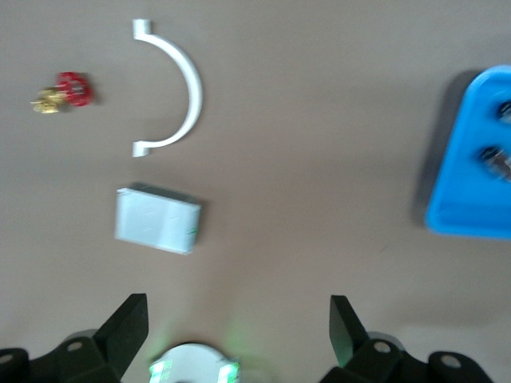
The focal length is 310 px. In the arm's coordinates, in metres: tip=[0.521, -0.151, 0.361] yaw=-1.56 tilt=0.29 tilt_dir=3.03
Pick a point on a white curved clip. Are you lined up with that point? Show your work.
White curved clip: at (140, 25)
Where the gripper would land: (259, 150)
Gap right in the picture ≈ -0.161 m
Gap up in the picture ≈ 0.184 m
Picture right, in the arm's axes = (cos(yaw), sin(yaw)) = (cos(-1.56), sin(-1.56)) = (0.011, -1.000)
Picture up, in the arm's axes = (-sin(yaw), cos(yaw)) = (1.000, 0.011)
Move = gap right * picture right + gap up * picture up = -0.161 * (0.011, -1.000) + 0.184 * (1.000, 0.011) = (0.182, 0.163) m
Target = tip + move = (0.521, -0.151) + (0.182, 0.163) = (0.703, 0.012) m
Length of the move = sqrt(0.182^2 + 0.163^2) = 0.244 m
Lined up (within 0.02 m)? 0.244 >= 0.02, so no
